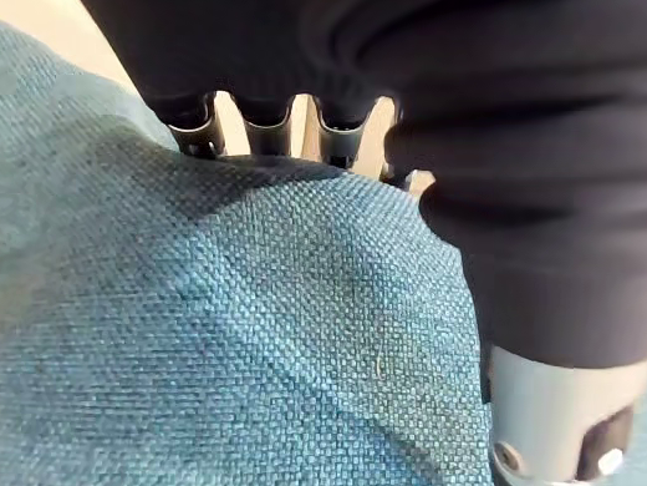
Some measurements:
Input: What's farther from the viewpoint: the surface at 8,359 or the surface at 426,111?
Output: the surface at 8,359
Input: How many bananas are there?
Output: There are none.
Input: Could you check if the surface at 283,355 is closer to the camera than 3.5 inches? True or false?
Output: false
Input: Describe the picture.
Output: A close-up of blue-green woven fabric beside black and silver gripper parts, with a pale surface behind.
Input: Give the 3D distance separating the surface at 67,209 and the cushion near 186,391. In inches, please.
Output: ~3.5 inches
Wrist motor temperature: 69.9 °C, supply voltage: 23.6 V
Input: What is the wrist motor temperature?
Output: 69.9 °C
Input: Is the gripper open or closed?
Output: This close-up view doesn't show clearly whether the gripper is open or closed.
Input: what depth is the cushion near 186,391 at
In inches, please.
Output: ~4.4 inches
